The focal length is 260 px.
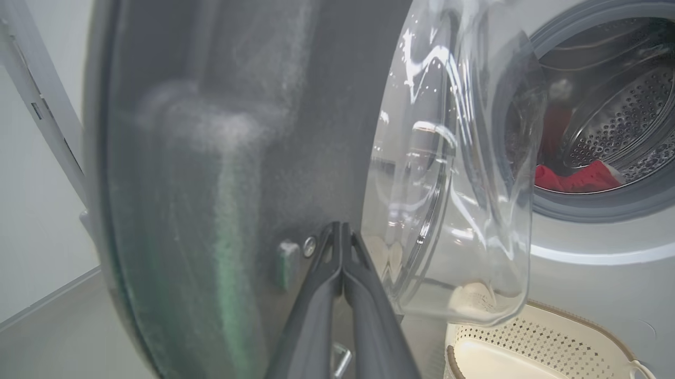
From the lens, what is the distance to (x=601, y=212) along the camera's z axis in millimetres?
409

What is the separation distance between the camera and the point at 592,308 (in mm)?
487

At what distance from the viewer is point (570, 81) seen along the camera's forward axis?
55.2 centimetres

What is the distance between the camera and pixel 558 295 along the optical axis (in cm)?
50.2

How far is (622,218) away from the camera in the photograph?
1.304ft

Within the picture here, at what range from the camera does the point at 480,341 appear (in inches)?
20.65

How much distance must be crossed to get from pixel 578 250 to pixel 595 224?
2.20 inches

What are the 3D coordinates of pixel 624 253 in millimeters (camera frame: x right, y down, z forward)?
(489, 90, 412)

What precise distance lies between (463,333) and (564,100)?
577 mm

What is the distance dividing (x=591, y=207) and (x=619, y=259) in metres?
0.110

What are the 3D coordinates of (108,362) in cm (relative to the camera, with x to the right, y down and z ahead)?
(-39.7, 28.1, 41.7)

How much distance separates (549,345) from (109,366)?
799mm

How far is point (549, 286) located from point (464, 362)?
230 millimetres

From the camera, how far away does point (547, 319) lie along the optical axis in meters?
0.478

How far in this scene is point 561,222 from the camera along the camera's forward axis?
17.57 inches

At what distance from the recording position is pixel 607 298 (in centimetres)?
46.1

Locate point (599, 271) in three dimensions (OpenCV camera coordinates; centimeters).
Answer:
(47.5, 12.9, 44.4)

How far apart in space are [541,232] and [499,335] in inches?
9.22
